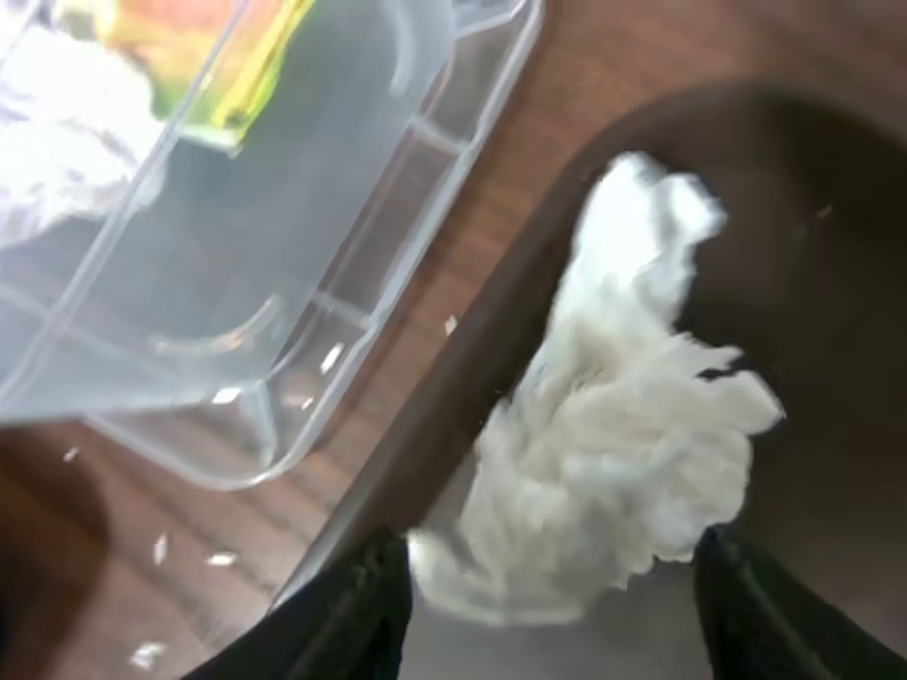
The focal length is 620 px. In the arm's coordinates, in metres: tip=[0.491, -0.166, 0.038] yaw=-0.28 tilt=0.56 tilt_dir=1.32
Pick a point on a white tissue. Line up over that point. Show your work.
White tissue: pixel (594, 507)
Going straight down, the gripper lands at: (542, 547)
Offset right in the picture ≈ 0.009 m
Offset up in the picture ≈ 0.007 m
Picture right, in the arm's axes = (cos(yaw), sin(yaw)) = (cos(-0.28), sin(-0.28)) = (0.961, -0.276)
Picture up, in the arm's axes = (-sin(yaw), cos(yaw)) = (0.276, 0.961)
Move = offset right * picture right + offset up * picture up = 0.009 * (0.961, -0.276) + 0.007 * (0.276, 0.961) = (0.011, 0.004) m
Goal = tip + move = (0.491, -0.166) + (0.011, 0.004) = (0.502, -0.162) m
Distance to move = sqrt(0.011^2 + 0.004^2) = 0.012 m
Lined up already (within 0.02 m)? 0.012 < 0.02, so yes
